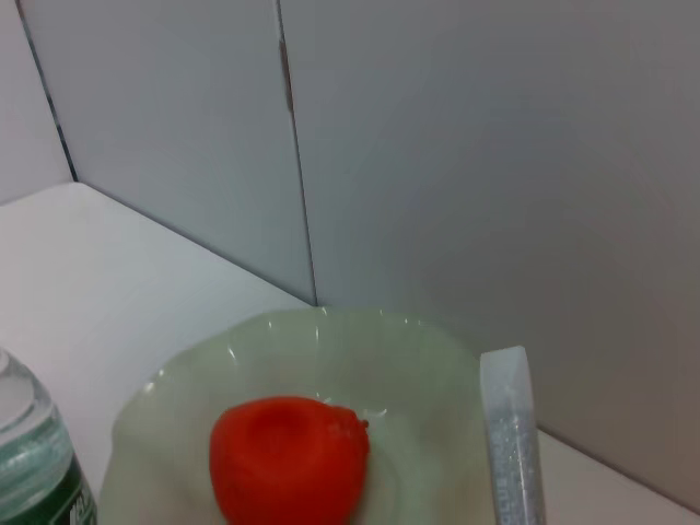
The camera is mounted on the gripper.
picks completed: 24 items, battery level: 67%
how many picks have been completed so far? 24 items have been picked so far.
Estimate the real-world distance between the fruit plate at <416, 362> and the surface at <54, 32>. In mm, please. 490 mm.
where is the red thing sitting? the red thing is in the pale green dish.
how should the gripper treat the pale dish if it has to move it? grip the rim gently, keep it level
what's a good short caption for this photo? a robot's view of a tabletop
